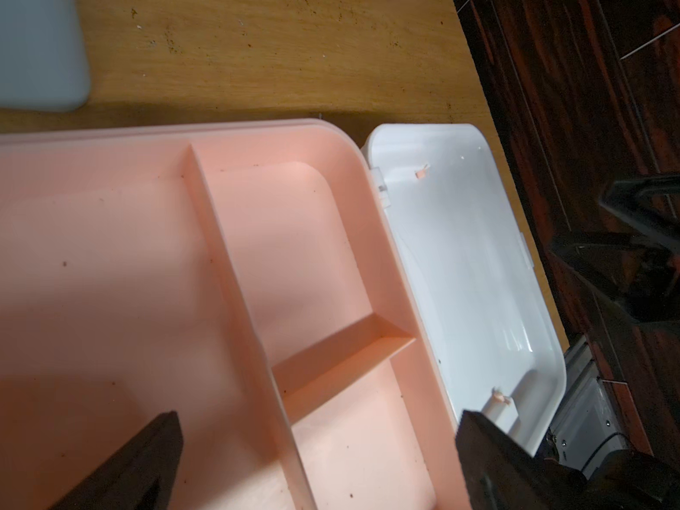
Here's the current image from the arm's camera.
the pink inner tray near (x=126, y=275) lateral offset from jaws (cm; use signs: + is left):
8
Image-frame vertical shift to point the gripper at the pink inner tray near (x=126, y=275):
up
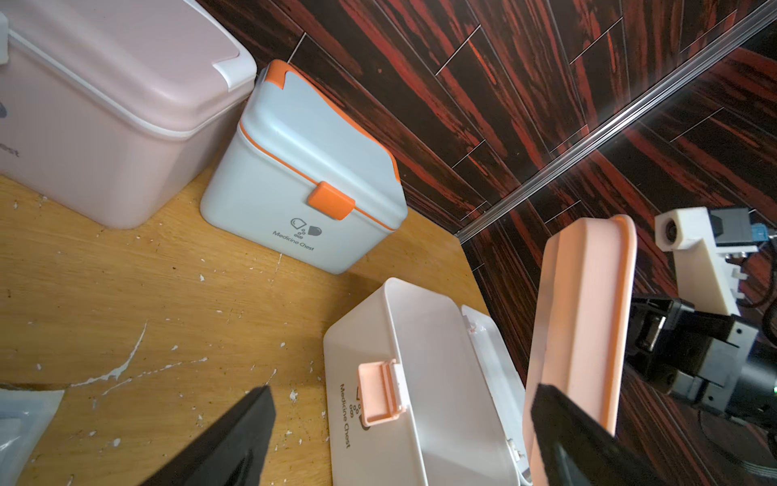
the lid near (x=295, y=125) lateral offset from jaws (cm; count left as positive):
10
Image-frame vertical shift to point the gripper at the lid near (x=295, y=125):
up
